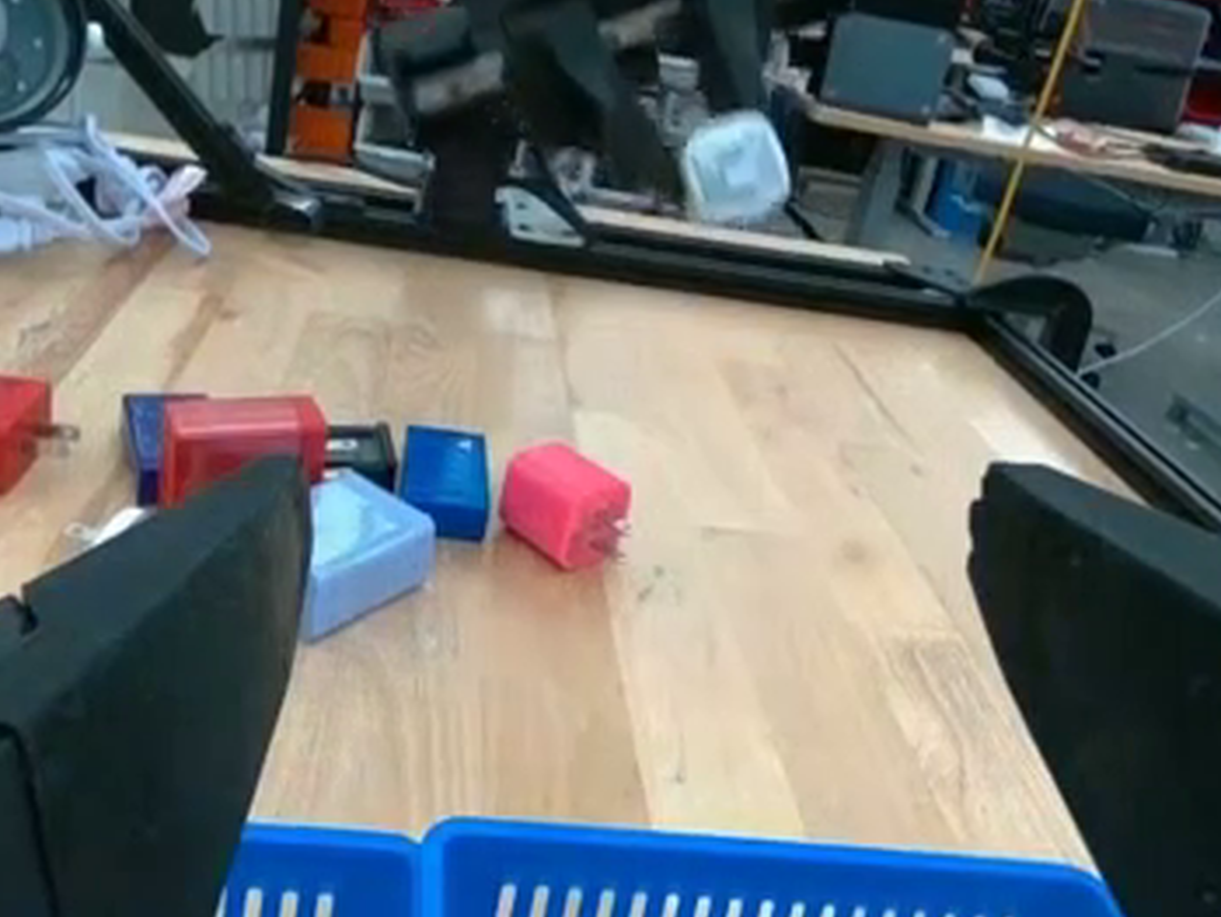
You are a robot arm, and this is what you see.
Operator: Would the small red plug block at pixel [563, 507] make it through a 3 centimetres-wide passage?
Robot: no
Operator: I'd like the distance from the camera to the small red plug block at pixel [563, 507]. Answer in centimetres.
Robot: 42.4
